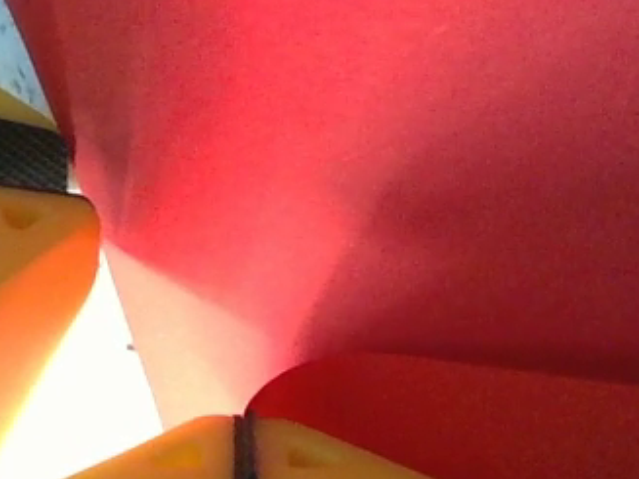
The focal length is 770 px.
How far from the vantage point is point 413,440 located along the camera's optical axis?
81mm

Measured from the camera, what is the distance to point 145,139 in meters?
0.099

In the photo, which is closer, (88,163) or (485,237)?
(485,237)

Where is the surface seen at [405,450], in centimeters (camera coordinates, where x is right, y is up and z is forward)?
(0.8, -2.1, 8.1)

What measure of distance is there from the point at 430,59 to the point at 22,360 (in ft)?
0.188

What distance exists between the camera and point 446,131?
0.071 m

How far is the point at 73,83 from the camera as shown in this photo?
106mm

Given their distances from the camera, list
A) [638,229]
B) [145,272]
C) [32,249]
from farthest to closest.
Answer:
[145,272]
[32,249]
[638,229]

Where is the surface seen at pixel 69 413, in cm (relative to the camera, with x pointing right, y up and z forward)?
(-4.8, -3.3, 14.5)

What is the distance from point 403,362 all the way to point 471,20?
1.39 inches

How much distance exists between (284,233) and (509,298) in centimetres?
2.7

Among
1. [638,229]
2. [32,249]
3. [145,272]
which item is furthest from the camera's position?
[145,272]

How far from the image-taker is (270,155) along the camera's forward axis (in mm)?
86

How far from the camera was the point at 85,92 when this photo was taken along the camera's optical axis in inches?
4.14

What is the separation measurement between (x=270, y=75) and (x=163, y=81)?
0.73 inches

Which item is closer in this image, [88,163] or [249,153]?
[249,153]

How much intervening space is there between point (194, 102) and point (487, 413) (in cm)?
4.8

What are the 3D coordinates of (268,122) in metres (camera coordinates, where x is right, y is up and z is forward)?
(-0.006, 0.013, 0.084)

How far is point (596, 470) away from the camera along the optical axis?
0.069 metres

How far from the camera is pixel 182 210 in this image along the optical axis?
0.099m

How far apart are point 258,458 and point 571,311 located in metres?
0.034

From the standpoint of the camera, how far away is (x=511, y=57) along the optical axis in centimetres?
6.5

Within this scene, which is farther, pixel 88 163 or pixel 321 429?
pixel 88 163
